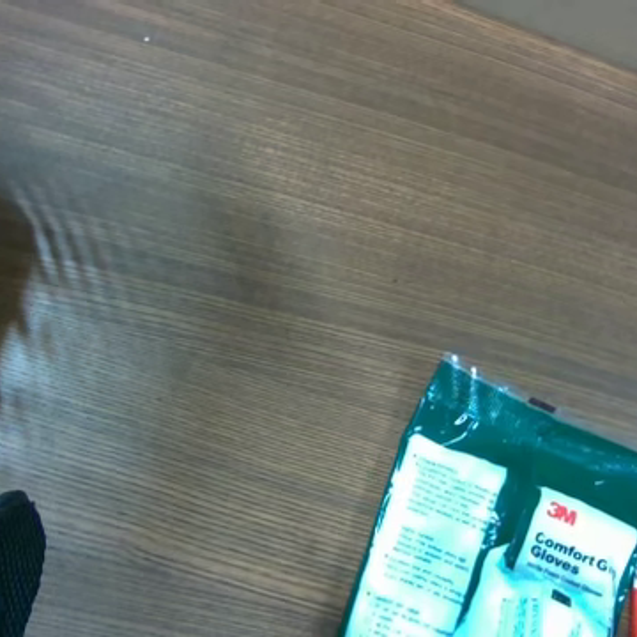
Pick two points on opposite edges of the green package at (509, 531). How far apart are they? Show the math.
Physical size ≈ 13.3 cm
Edges: (386, 491), (632, 571)
Apparent size = √((632 − 386)² + (571 − 491)²) = 259 px
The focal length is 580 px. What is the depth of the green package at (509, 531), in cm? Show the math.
Depth = focal length × physical size ÷ apparent size = 580 × 13.3 ÷ 259 = 29.8 cm
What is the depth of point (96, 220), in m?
0.31
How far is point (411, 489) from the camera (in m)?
0.29
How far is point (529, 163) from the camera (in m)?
0.37
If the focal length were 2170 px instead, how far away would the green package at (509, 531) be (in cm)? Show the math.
Depth = focal length × physical size ÷ apparent size = 2170 × 13.3 ÷ 259 = 111.4 cm
